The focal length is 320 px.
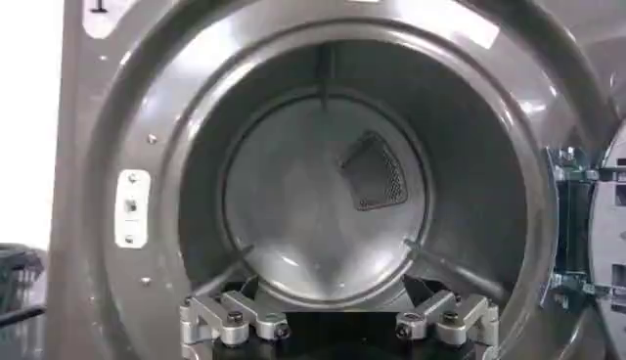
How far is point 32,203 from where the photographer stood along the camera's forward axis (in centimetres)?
10.1

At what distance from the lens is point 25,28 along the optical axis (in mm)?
96

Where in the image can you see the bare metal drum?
(323, 197)

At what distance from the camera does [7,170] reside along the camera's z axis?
0.100m

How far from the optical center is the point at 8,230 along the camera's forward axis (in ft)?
0.331

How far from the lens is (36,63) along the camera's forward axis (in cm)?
9.7

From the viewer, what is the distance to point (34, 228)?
10.1cm

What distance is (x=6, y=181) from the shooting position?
0.100 metres

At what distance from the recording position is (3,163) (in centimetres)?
9.9
